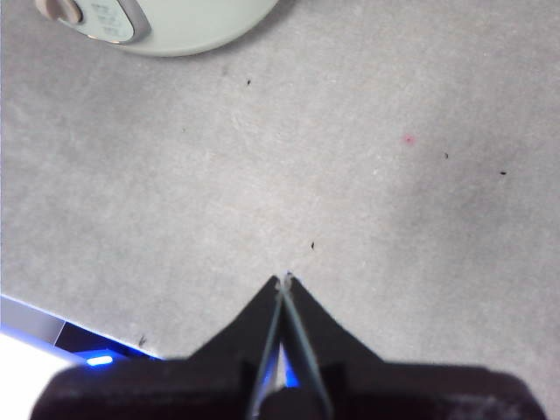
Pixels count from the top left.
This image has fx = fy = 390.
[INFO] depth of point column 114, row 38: 32.1 cm.
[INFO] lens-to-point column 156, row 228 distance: 34.8 cm.
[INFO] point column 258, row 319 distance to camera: 9.6 cm.
